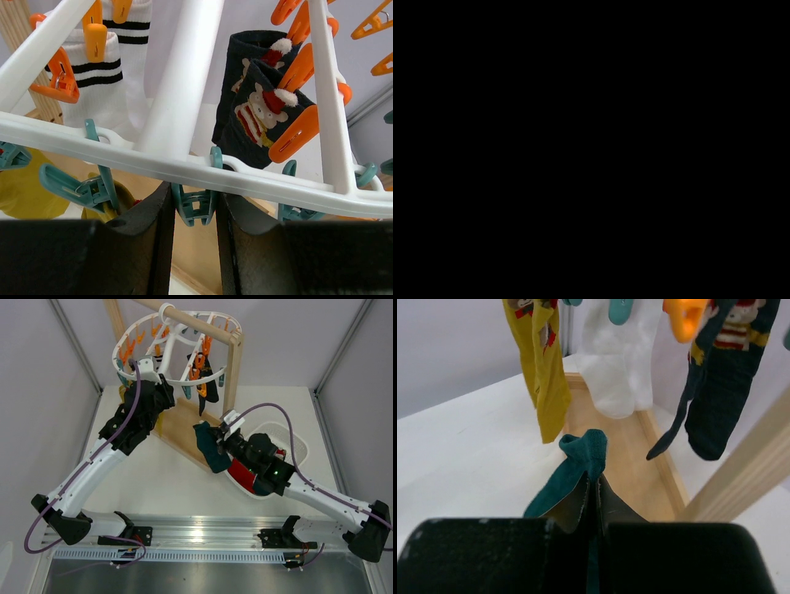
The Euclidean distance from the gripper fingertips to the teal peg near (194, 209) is 26 millimetres.
